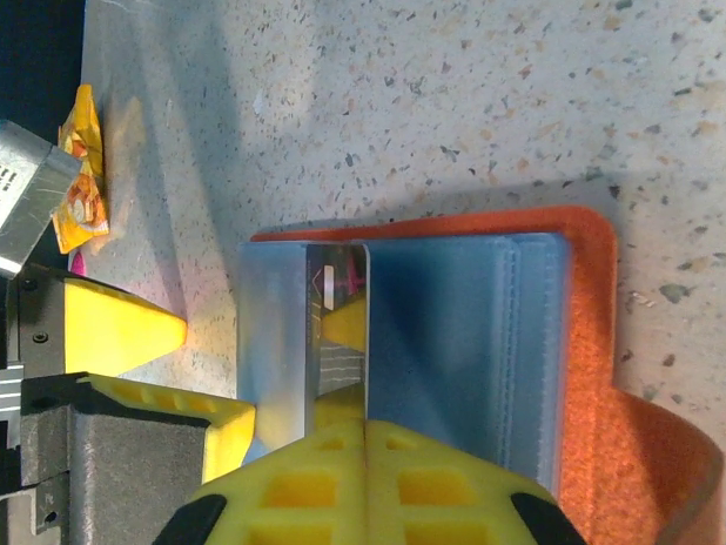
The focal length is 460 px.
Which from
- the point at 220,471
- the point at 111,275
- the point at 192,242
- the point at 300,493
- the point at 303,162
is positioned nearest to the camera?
the point at 300,493

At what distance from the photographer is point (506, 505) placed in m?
0.06

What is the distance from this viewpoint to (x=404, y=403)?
11.3cm

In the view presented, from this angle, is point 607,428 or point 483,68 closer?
point 607,428

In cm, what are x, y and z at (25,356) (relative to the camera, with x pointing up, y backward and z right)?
(-3.8, -20.5, -15.3)

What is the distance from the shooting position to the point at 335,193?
0.499 ft

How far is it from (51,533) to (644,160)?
16.5 centimetres

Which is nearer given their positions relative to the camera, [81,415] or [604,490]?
[604,490]

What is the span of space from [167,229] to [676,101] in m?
0.26

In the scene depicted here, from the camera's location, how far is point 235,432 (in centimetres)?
15.0

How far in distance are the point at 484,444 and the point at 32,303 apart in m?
0.20

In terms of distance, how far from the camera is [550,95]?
0.317 feet

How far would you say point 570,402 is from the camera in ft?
0.29

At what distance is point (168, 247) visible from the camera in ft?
0.90

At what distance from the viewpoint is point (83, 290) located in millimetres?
214

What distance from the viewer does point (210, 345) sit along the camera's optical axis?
22.2 centimetres

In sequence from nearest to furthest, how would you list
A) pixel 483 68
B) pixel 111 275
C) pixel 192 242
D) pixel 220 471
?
pixel 483 68 < pixel 220 471 < pixel 192 242 < pixel 111 275

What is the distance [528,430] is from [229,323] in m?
0.15

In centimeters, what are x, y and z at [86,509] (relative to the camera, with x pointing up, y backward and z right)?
(-6.2, -11.7, -7.2)

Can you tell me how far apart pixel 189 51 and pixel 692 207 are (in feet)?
0.88

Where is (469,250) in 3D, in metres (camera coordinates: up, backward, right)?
(0.005, -0.098, 0.023)

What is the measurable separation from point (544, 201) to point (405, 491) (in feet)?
0.21

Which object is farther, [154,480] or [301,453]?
[154,480]
